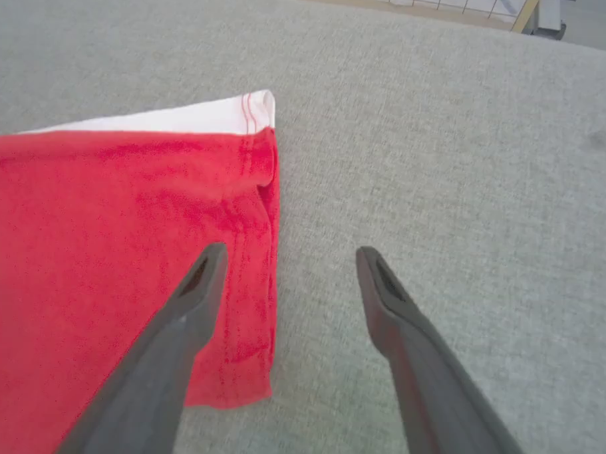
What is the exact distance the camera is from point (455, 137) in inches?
7.23

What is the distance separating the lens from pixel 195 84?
0.689ft

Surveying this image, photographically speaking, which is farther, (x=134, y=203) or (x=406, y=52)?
(x=406, y=52)

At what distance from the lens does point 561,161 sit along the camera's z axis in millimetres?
176

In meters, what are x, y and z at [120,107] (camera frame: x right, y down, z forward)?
(-0.119, -0.078, 0.204)

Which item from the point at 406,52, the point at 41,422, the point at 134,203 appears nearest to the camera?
the point at 41,422

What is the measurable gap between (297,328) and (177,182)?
0.094 m

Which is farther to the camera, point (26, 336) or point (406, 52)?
point (406, 52)

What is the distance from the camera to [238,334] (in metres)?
0.139

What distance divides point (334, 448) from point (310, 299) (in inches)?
2.29

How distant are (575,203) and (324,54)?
166mm

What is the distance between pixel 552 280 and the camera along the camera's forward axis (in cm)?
15.0

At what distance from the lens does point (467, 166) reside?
17.5 centimetres

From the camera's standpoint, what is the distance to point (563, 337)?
0.140 metres

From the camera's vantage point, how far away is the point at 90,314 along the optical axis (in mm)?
142

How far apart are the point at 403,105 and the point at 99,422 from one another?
0.200 metres

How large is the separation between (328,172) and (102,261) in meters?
0.122

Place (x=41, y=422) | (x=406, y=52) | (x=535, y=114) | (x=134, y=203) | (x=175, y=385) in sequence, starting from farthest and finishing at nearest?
(x=406, y=52) → (x=535, y=114) → (x=134, y=203) → (x=41, y=422) → (x=175, y=385)

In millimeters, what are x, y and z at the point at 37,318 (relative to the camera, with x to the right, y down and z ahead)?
(-121, 42, 141)

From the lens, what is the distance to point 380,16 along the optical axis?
9.25 inches

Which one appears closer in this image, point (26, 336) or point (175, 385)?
point (175, 385)

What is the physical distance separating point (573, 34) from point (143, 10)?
2.805ft

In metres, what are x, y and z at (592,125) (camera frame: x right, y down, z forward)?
(0.159, -0.056, 0.186)
